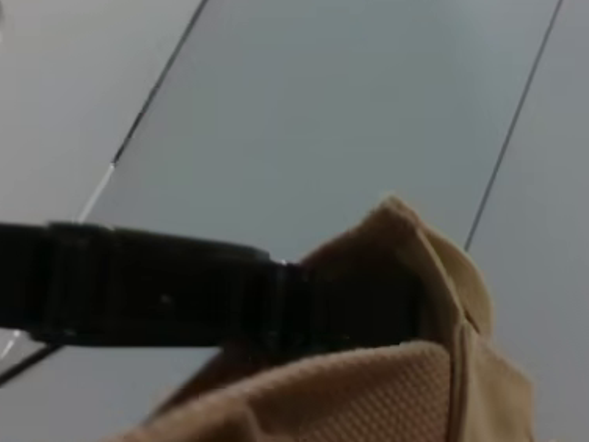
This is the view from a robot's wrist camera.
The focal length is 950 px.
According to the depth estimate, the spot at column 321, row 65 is 83.1 centimetres from the camera.
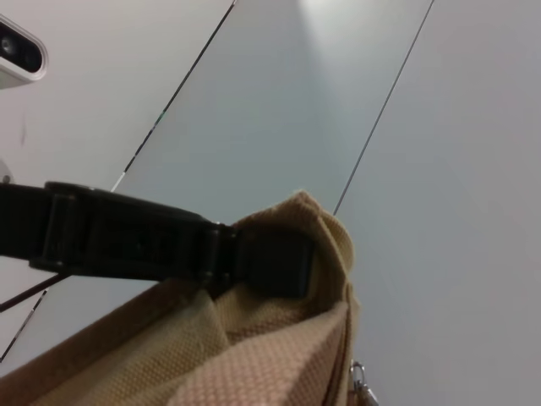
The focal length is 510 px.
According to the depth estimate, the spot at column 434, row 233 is 54.5 centimetres from the camera.
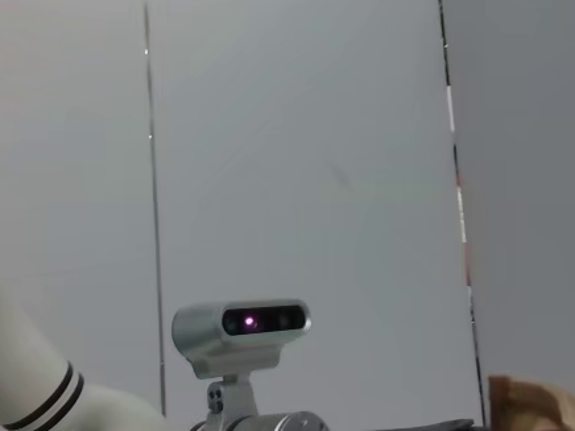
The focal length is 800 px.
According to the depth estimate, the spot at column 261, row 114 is 99.7 centimetres from the camera.
